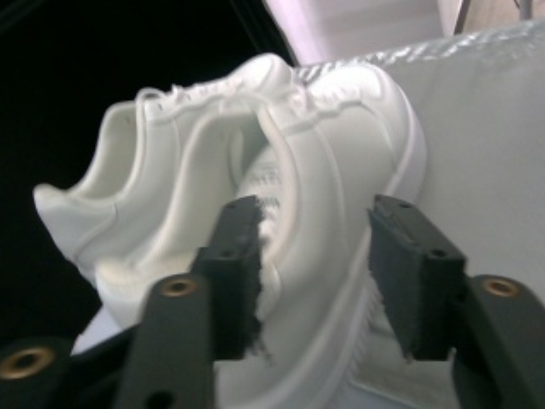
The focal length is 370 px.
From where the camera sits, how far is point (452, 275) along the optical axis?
0.234ft

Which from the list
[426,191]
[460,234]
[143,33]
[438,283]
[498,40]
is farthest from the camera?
[143,33]

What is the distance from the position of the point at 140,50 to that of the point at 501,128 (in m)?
1.332

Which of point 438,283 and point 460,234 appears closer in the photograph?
point 438,283

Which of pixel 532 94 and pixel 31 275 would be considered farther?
pixel 31 275

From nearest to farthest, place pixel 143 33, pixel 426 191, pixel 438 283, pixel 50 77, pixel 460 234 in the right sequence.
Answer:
pixel 438 283
pixel 460 234
pixel 426 191
pixel 50 77
pixel 143 33

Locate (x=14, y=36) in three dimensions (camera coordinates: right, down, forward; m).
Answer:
(-0.774, -0.504, 1.128)

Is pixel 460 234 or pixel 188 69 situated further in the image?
pixel 188 69

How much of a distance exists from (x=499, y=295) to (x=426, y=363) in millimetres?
315

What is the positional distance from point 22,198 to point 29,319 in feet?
1.314

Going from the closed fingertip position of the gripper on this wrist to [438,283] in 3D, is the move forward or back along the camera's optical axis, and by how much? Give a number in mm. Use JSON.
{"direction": "back", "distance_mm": 40}

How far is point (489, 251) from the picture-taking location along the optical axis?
1.216 ft

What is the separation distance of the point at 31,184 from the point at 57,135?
182 millimetres

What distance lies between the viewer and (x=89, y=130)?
131.9cm

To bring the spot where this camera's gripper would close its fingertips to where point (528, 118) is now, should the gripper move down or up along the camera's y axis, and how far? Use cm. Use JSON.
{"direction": "up", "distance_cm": 11.2}

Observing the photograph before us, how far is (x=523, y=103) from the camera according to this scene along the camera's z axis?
0.461 m

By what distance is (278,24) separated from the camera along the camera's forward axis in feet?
4.780

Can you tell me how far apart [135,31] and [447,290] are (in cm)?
156.6

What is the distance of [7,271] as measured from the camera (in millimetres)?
1186

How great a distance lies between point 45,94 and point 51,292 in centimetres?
65.9

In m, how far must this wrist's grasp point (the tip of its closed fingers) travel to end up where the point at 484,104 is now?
0.489

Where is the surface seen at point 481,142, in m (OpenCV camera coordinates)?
(0.263, -0.078, 0.456)

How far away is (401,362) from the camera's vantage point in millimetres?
347

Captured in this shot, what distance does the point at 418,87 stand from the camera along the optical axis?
0.579 m

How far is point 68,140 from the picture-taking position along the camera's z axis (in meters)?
1.278

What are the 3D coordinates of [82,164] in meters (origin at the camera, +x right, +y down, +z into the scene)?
(-0.666, -0.141, 1.317)

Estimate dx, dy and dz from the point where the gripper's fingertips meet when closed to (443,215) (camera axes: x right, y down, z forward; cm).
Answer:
(18.6, 0.6, 31.0)
